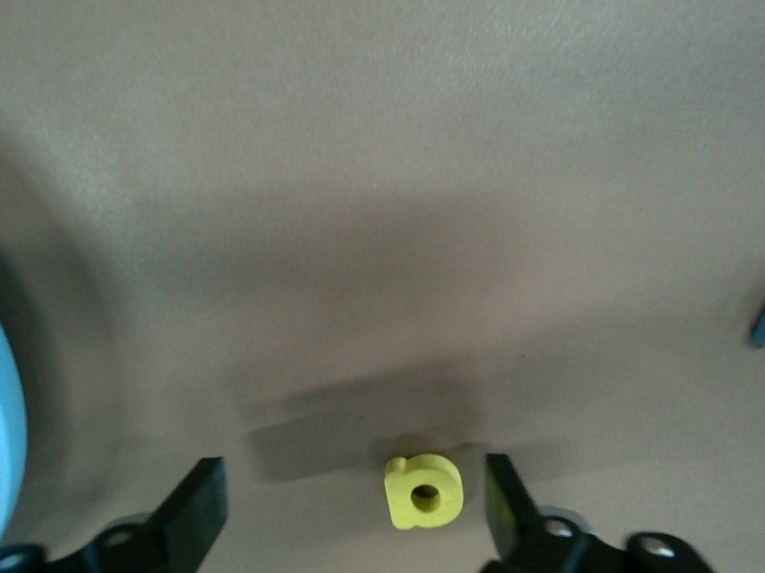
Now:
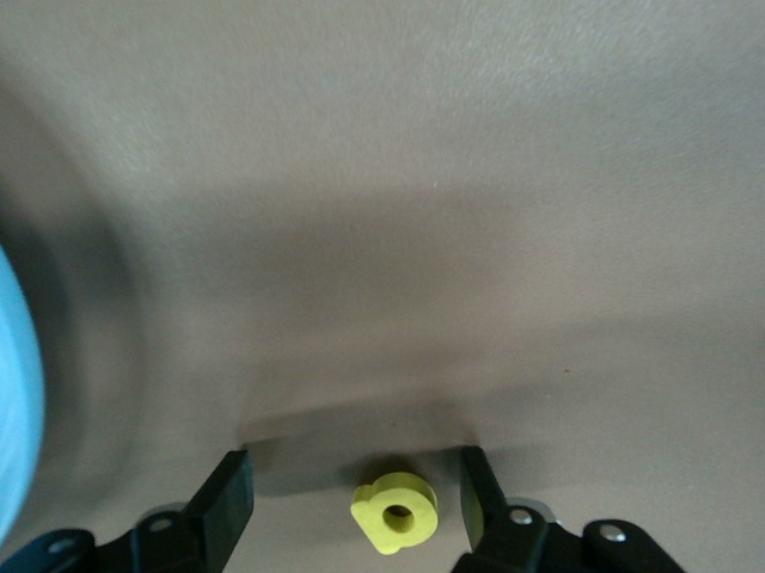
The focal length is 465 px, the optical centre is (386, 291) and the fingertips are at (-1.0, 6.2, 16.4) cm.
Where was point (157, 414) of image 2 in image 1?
[139, 422]
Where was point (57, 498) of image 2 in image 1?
[49, 507]
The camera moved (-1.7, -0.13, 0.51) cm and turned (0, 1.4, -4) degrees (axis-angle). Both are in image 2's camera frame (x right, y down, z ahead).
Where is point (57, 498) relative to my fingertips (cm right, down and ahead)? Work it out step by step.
Same point in image 1: (49, 507)
Lens distortion: small
With the camera's turn undone = (49, 507) rotated by (0, -1.4, 4) degrees = (17, 486)
Shift in x = 17 − 57 = -40 px
Pixels from centre = 17 − 386 = -369 px
Depth = (focal length × move right − pixels from centre × move ahead) / shift = (465 × (-1.7) − (-369) × 0.51) / (-40) = (-790.5 − (-188.19)) / (-40) = -602.31 / (-40) = 15.1 cm
Right of the camera = (x − centre x) × depth / focal length = (57 − 386) × 15.1 / 465 = -10.7 cm
Down from the camera = (y − centre y) × depth / focal length = (498 − 291) × 15.1 / 465 = 6.7 cm
From the fingertips = (right, down, depth) − fingertips = (-10.7, 6.7, 15.1) − (-1.0, 6.2, 16.4) = (-9.7, 0.5, -1.3) cm
Between the fingers? no
